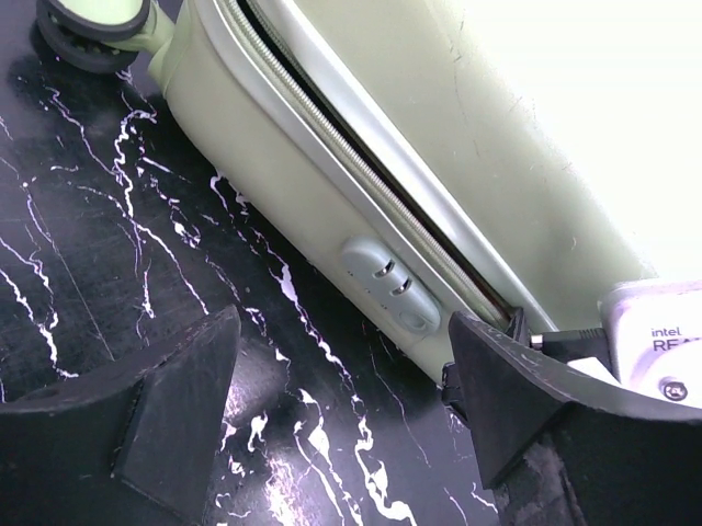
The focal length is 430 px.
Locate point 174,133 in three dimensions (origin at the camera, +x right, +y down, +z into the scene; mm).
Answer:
(-121, -91, 289)

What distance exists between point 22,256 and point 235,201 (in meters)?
0.132

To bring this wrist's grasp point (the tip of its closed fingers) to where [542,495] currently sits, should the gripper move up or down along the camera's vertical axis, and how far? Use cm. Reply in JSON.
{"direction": "down", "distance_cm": 2.6}

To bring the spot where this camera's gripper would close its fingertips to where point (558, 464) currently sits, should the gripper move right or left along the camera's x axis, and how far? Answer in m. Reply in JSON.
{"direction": "right", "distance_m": 0.039}

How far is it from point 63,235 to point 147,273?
4.5cm

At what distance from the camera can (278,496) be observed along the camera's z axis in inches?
9.89

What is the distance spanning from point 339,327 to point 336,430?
0.248ft

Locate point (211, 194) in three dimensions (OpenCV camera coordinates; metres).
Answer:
(-0.097, -0.050, 0.292)

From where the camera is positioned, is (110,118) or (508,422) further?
(110,118)

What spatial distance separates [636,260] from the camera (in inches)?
9.19

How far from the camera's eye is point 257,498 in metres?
0.242

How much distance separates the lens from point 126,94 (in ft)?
0.895

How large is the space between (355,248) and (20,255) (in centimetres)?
17.6

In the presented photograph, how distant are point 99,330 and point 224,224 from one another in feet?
0.346

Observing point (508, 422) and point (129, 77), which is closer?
point (508, 422)

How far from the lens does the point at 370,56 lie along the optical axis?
0.663 ft

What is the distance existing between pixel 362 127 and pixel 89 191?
15.6 centimetres

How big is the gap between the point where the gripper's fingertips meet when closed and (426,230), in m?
0.118

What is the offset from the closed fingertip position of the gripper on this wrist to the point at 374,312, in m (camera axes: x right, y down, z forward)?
(0.018, 0.015, 0.173)

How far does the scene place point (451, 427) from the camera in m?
0.383

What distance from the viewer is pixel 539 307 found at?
26.4 centimetres

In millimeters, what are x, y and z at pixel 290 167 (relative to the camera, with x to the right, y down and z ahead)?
(-37, -59, 254)

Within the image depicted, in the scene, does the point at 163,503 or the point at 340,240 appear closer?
the point at 163,503

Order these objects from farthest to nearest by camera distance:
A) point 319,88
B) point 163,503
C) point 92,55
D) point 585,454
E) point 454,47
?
point 92,55, point 319,88, point 454,47, point 163,503, point 585,454

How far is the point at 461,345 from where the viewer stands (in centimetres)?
14.0

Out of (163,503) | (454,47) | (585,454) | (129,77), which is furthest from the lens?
(129,77)

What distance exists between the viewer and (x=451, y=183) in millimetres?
228
